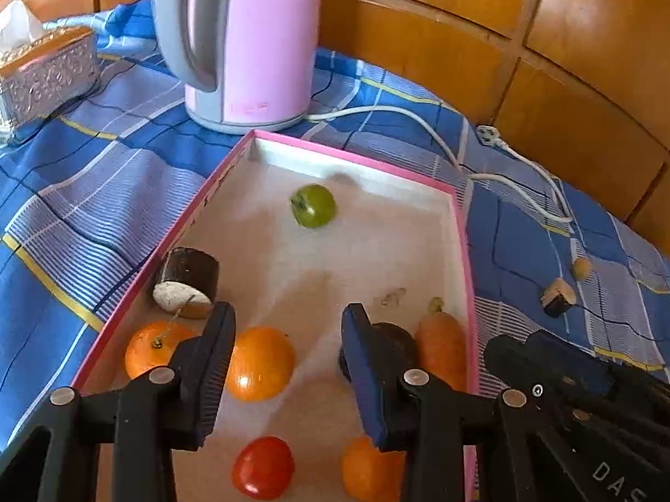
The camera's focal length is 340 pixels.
Q: Can you tell me whether the green fruit seen at column 312, row 205 or the red tomato seen at column 263, row 468 is closer to the camera? Return JSON.
A: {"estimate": "red tomato"}
Q: How wide should I open the fingers to get around the green fruit seen at column 312, row 205, in mm? No need to be exact. Return JSON.
A: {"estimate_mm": 31}
Q: Estimate depth: the silver tissue box seen at column 12, row 91. (Unit: mm) No need to be exact. Return JSON.
A: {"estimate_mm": 258}
